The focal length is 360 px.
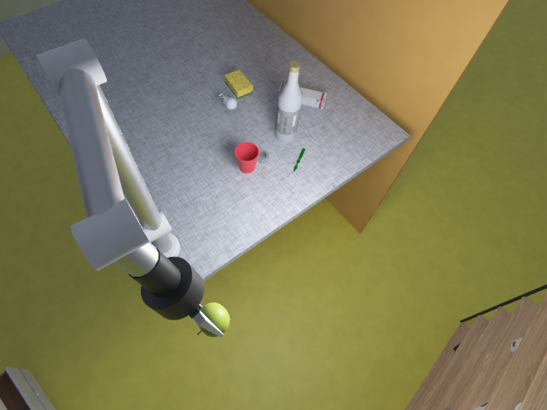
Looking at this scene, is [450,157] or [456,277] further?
[450,157]

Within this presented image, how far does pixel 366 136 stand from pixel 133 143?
808mm

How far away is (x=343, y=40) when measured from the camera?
1.421m

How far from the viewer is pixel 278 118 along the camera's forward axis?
1.172 meters

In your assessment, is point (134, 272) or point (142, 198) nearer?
point (134, 272)

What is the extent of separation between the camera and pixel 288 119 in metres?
1.154

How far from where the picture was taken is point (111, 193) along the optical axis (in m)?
0.430

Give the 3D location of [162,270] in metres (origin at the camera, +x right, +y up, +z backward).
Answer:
(-0.150, -0.089, -0.492)

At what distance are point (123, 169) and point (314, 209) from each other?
5.308 feet

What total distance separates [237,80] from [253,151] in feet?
1.144

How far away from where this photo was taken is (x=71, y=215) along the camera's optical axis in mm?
2075

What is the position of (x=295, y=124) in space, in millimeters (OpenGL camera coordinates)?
(72, 264, -1189)

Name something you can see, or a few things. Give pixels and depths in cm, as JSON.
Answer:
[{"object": "cup", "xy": [247, 154], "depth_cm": 118.3}, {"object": "bulb", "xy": [228, 101], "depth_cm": 128.3}, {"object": "sponge", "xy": [239, 84], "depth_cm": 133.4}, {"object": "bottle", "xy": [288, 106], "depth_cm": 110.3}]

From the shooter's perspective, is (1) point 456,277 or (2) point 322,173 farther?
(1) point 456,277

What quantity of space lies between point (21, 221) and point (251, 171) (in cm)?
163.2

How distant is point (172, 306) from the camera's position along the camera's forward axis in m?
0.516

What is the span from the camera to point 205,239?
1063 mm

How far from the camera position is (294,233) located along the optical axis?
6.918ft
